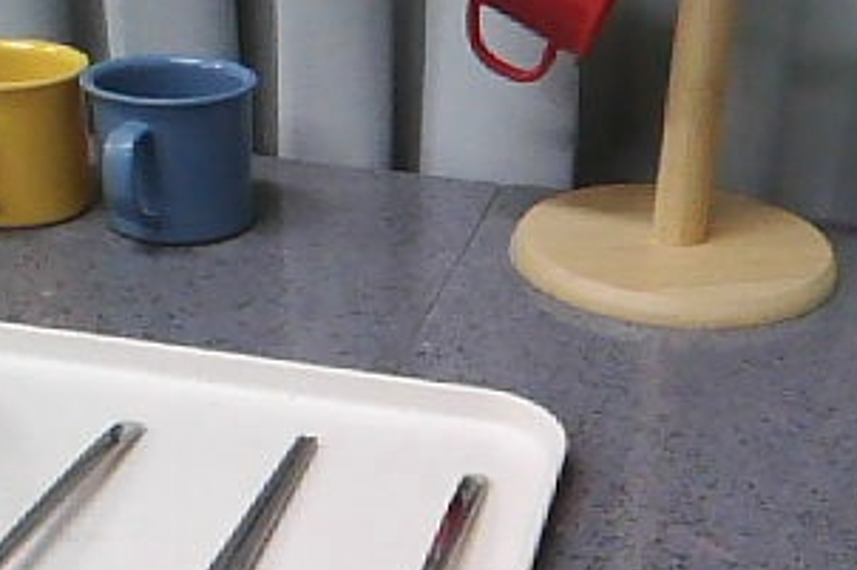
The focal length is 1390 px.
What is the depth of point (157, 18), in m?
0.732
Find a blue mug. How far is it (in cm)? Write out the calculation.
Location: (174, 114)
Edge pixels: (100, 148), (251, 148)
Size in pixels = 251 - 100 = 151 px
Actual size ≈ 6.8 cm
Depth = focal length · actual size / size in pixels = 1390 · 6.8 / 151 = 62.6 cm
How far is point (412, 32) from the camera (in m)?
0.730
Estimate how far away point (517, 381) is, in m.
0.535
